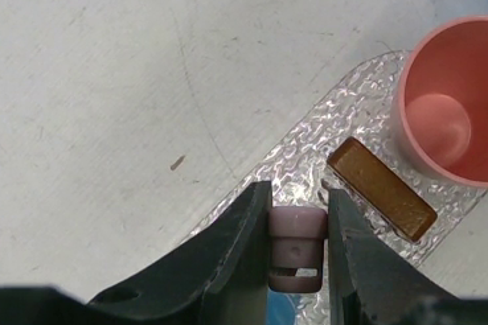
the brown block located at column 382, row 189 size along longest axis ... 2 inches
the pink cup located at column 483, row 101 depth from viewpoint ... 12 inches
